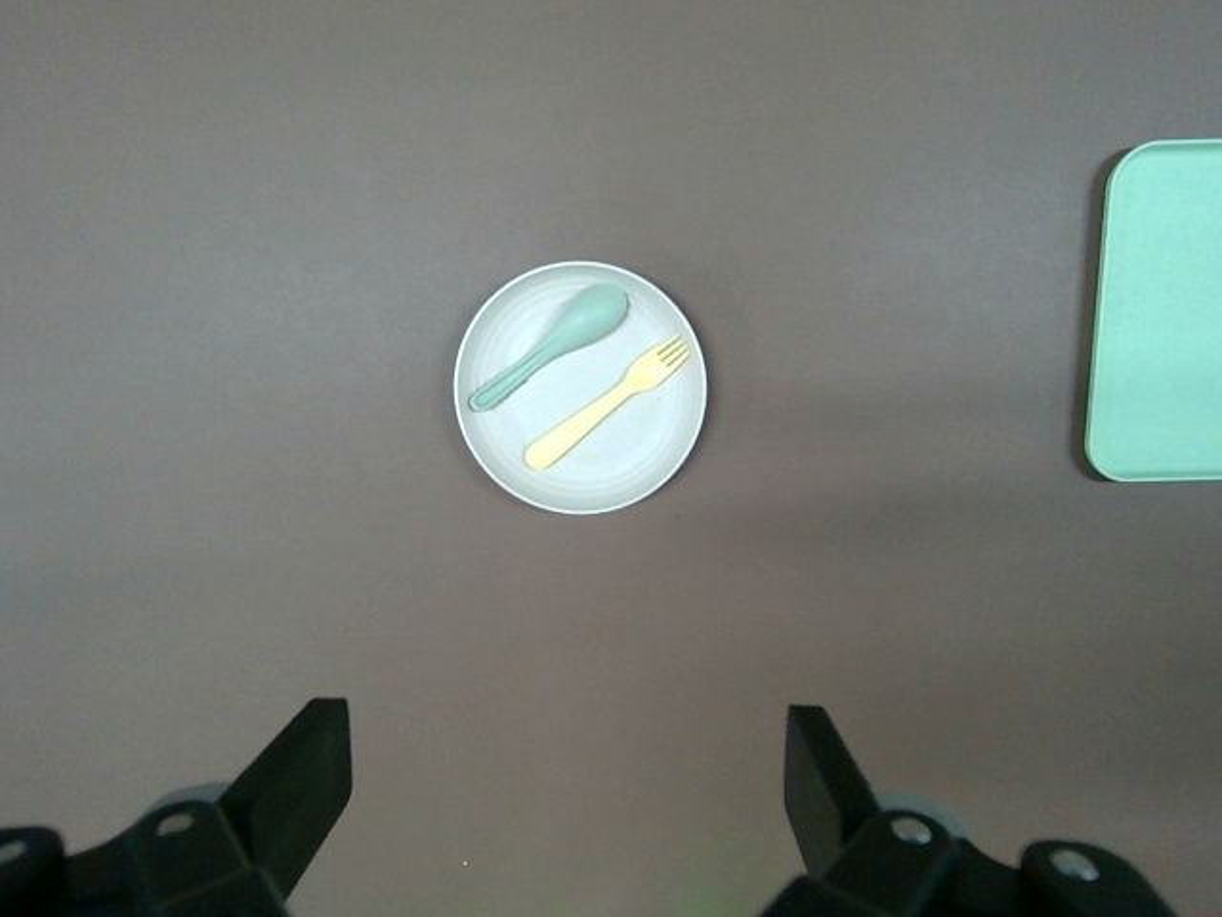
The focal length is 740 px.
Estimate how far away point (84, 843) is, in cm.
66.8
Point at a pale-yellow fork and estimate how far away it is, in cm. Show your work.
Location: (608, 405)
Endpoints: (528, 462), (685, 344)
Size in the image = sqrt((685 - 528)^2 + (462 - 344)^2) = 196 px
True size: about 15.8 cm
Depth = focal length * true size / size in the image = 740 * 15.8 / 196 = 59.7 cm
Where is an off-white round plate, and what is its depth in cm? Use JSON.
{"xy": [652, 449], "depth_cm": 60.5}
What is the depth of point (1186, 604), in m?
0.632
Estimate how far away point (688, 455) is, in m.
0.613
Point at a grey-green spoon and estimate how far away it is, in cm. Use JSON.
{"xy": [556, 342], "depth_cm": 58.7}
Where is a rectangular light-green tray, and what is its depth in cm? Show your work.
Location: (1165, 318)
Endpoints: (1152, 142), (1152, 482)
Size in the image = 482 - 142 = 340 px
True size: about 26.9 cm
Depth = focal length * true size / size in the image = 740 * 26.9 / 340 = 58.5 cm
